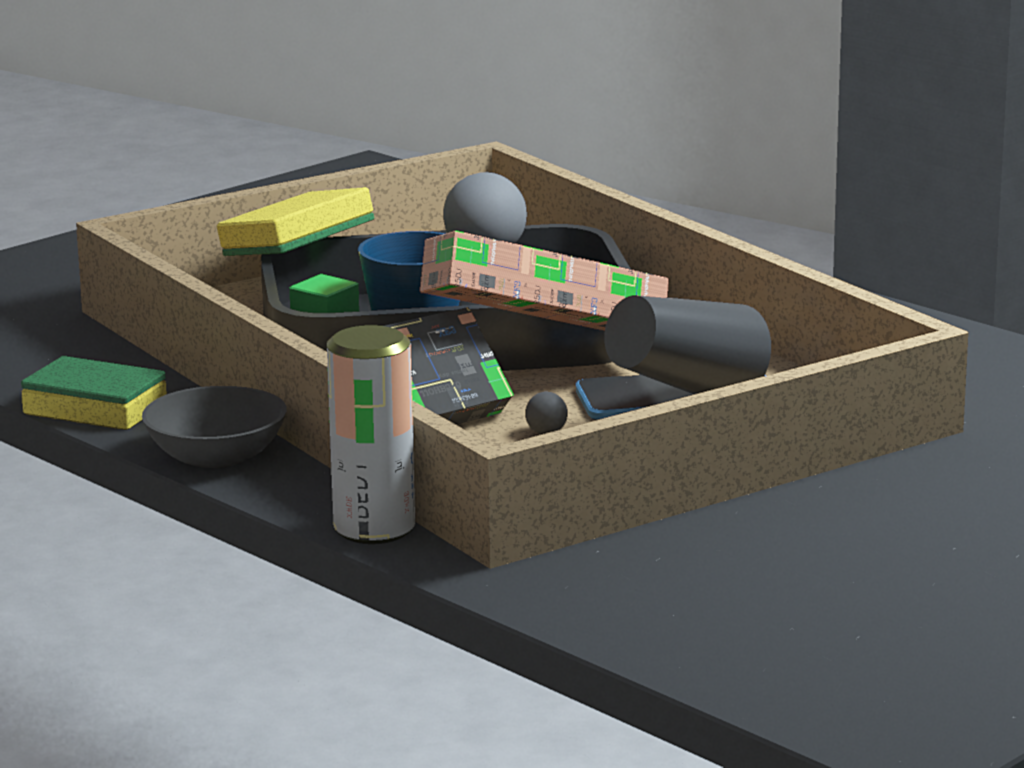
What's the camera's distance to the bowl located at x=214, y=424?
Answer: It's about 1.93 m away.
Does the gap between the lens and the box located at x=530, y=279 exceed 0.8 m? Yes or no?
Answer: yes
What's the range from the camera to the surface at x=268, y=167?
Answer: The depth is 5.14 m.
